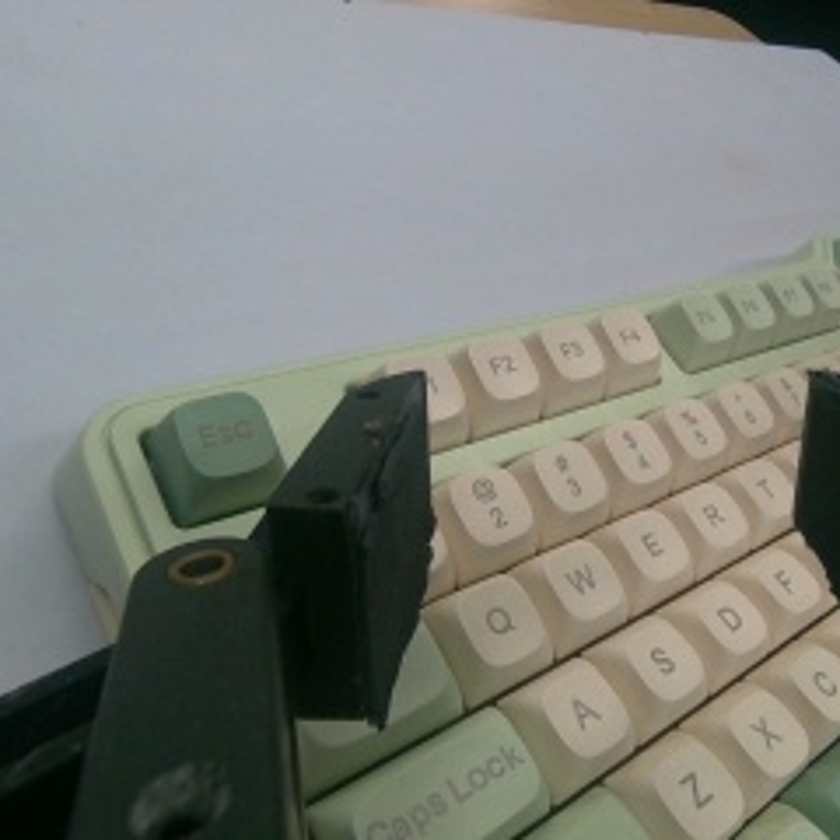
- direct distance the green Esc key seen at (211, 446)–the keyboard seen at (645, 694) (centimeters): 8
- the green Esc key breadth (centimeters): 2
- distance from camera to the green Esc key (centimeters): 12
